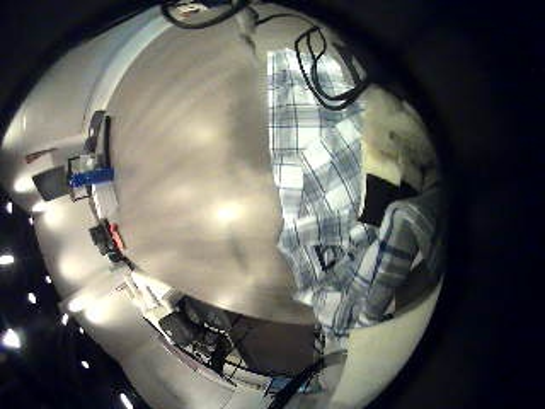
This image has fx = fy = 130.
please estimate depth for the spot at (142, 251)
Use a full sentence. In camera coordinates, the spot at (142, 251) has a depth of 21.5 inches.
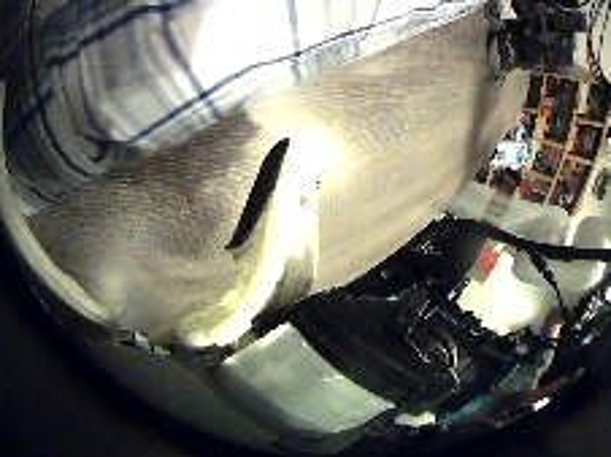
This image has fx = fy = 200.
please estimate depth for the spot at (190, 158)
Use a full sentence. In camera coordinates, the spot at (190, 158) has a depth of 3.6 inches.
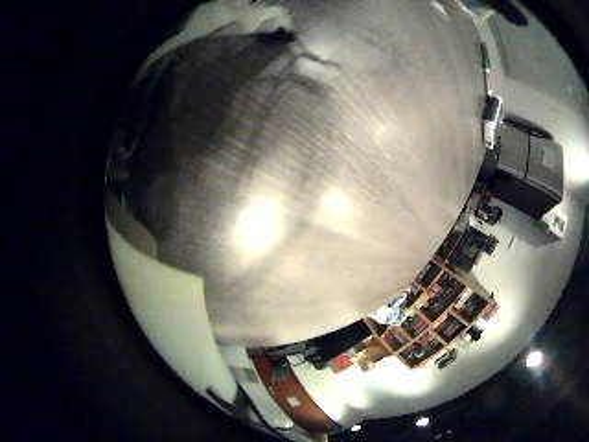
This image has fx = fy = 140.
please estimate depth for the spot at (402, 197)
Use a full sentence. In camera coordinates, the spot at (402, 197) has a depth of 6.1 inches.
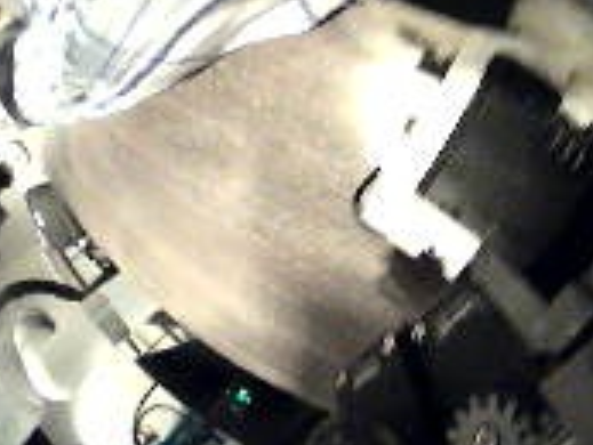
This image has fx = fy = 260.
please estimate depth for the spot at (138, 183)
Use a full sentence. In camera coordinates, the spot at (138, 183) has a depth of 6.1 inches.
